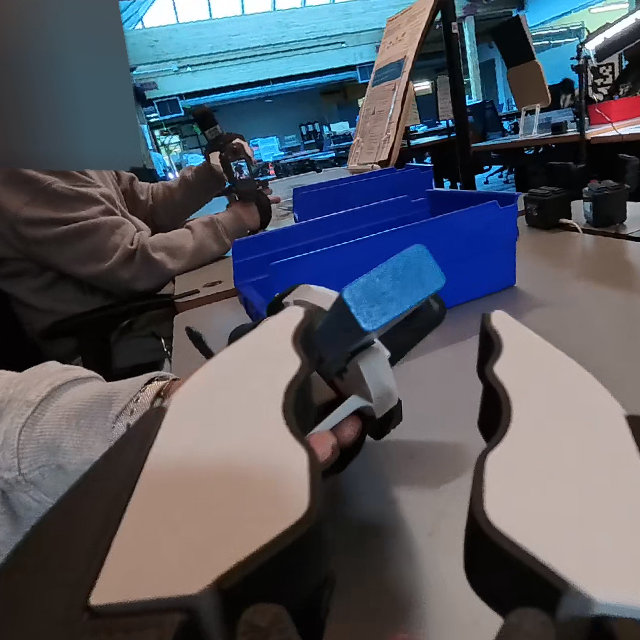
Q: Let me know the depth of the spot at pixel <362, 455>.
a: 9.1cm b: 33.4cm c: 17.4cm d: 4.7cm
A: b
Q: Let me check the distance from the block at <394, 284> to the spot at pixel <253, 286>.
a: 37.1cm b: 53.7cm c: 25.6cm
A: b
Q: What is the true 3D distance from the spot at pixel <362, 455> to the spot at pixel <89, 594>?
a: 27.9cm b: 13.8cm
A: a
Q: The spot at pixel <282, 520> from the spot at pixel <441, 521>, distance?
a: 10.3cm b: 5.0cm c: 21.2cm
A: c
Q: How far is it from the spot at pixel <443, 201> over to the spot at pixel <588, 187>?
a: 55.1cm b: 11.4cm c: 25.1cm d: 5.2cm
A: c
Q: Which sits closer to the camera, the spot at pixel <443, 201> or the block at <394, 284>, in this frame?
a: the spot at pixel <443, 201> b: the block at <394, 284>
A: b
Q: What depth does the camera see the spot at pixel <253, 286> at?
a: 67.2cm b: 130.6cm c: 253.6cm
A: a
